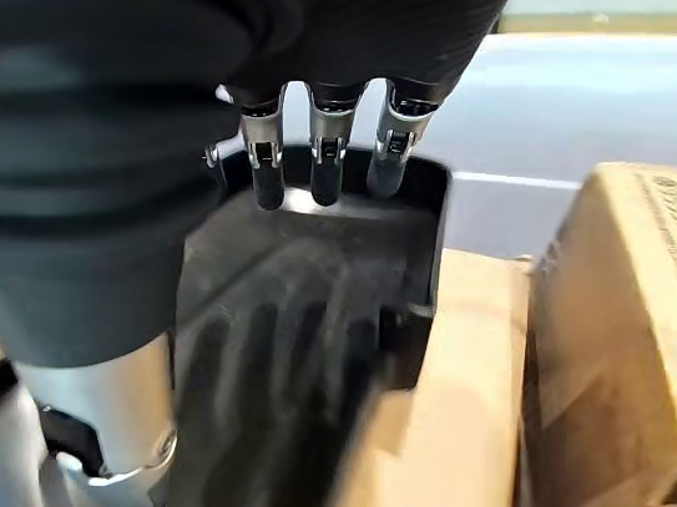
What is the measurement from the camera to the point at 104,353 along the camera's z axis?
58 mm

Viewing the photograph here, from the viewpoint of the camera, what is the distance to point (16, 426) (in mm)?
127

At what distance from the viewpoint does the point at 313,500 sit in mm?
113

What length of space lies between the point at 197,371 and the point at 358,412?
0.201 feet

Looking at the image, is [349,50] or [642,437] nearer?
[349,50]

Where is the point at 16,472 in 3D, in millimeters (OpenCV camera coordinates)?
(-102, 70, 115)

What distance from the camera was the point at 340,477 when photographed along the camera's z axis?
0.388 feet

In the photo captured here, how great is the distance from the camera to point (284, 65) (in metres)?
0.079

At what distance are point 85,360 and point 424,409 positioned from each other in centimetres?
11.3

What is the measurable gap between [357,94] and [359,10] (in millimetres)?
61

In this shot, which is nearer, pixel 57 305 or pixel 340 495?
pixel 57 305

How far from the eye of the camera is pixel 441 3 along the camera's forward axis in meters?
0.068

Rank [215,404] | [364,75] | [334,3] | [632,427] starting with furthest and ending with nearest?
[215,404] > [632,427] > [364,75] > [334,3]

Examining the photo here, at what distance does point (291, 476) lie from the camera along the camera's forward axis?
0.118 meters

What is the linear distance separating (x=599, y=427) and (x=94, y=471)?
13.2 cm

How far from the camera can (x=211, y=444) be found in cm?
12.3

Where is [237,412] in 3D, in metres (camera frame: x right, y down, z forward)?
(-0.035, 0.055, 0.132)

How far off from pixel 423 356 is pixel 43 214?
0.131 metres

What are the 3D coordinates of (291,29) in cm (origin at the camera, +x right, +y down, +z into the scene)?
(-0.7, -3.4, 6.2)

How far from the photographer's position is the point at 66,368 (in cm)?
5.7

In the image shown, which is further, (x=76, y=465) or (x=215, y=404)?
(x=215, y=404)

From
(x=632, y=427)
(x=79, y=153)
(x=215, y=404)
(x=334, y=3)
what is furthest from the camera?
(x=215, y=404)
